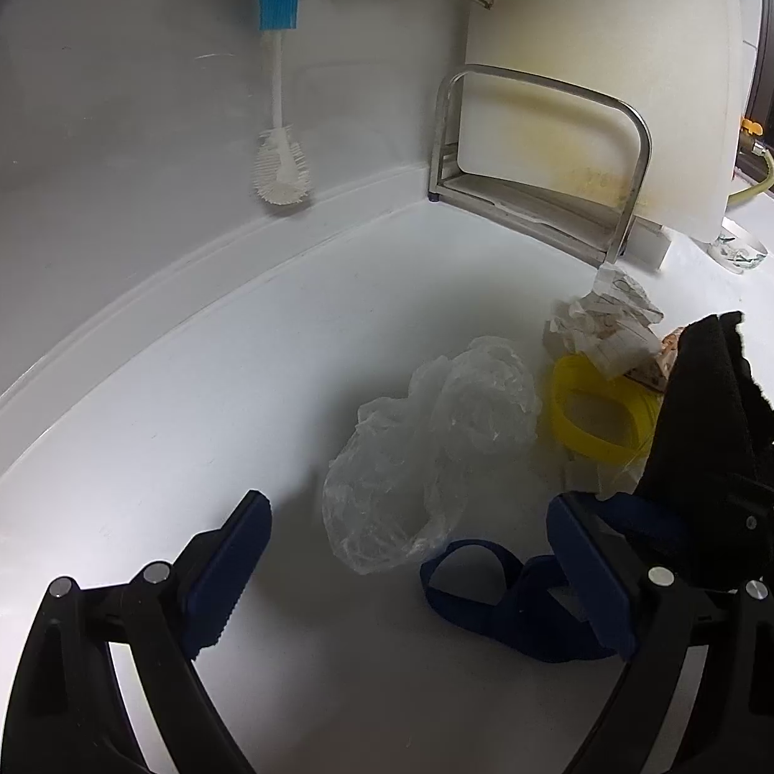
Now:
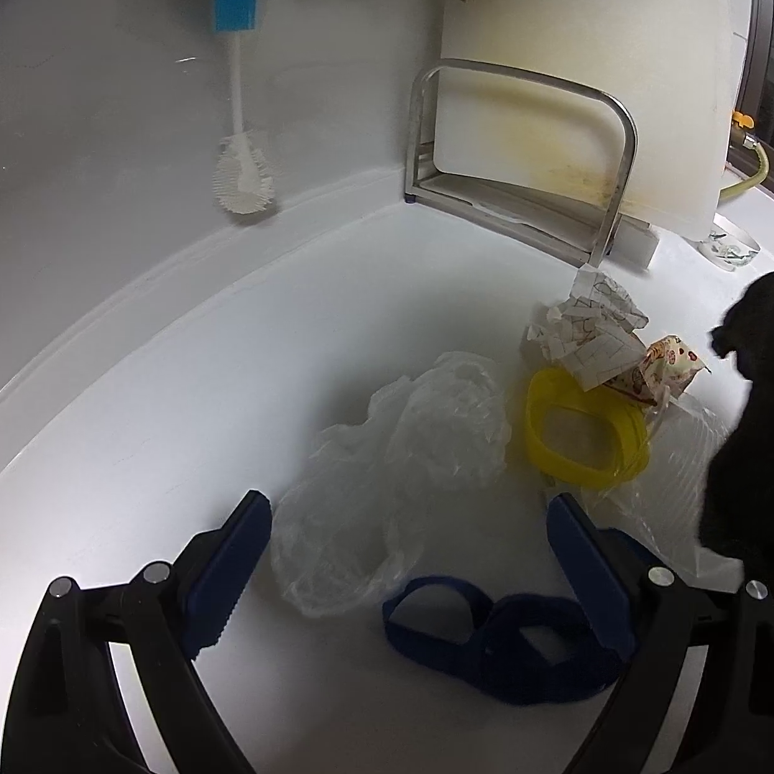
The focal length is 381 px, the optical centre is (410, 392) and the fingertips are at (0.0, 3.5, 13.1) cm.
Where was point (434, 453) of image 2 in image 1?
[474, 421]
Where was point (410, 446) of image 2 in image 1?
[452, 415]
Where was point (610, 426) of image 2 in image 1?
[627, 412]
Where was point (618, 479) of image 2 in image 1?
[636, 454]
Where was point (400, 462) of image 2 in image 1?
[443, 430]
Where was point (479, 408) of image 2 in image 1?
[513, 382]
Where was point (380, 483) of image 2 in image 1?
[423, 450]
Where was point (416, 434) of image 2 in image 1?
[458, 404]
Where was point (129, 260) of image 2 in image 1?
[167, 244]
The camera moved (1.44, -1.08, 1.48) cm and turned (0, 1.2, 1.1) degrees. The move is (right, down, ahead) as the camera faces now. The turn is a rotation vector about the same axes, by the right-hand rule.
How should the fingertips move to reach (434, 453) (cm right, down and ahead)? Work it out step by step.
Match in image 1: (474, 421)
Lens distortion: small
Without the rotation = (474, 421) rotated by (0, -1.2, -1.1) degrees = (466, 420)
Disparity in y = 420 - 453 = -33 px
Pixels from centre = 420 - 392 = 28 px
Depth = (focal length * move down - pixels from centre * move ahead) / disparity = (381 * (-1.08) - 28 * 1.48) / (-33) = (-411.48 - 41.44) / (-33) = -452.92 / (-33) = 13.7 cm
Right of the camera = (x - centre x) * depth / focal length = (434 - 410) * 13.7 / 381 = 0.9 cm
Down from the camera = (y - centre y) * depth / focal length = (453 - 392) * 13.7 / 381 = 2.2 cm
From the fingertips = (right, down, depth) - fingertips = (0.9, 2.2, 13.7) - (0.0, 3.5, 13.1) = (0.9, -1.3, 0.6) cm
Between the fingers? maybe
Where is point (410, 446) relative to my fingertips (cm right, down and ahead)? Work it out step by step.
Match in image 1: (452, 415)
Lens distortion: small
Without the rotation = (452, 415) rotated by (0, -1.2, -1.1) degrees = (444, 414)
Disparity in x = 444 - 410 = 34 px
Pixels from centre = 444 - 410 = 34 px
Depth = (focal length * move right - pixels from centre * move ahead) / disparity = (381 * 1.44 - 34 * 1.48) / 34 = (548.64 - 50.32) / 34 = 498.32 / 34 = 14.7 cm
Right of the camera = (x - centre x) * depth / focal length = (410 - 410) * 14.7 / 381 = 0.0 cm
Down from the camera = (y - centre y) * depth / focal length = (446 - 392) * 14.7 / 381 = 2.1 cm
From the fingertips = (right, down, depth) - fingertips = (0.0, 2.1, 14.7) - (0.0, 3.5, 13.1) = (0.0, -1.4, 1.6) cm
Between the fingers? no
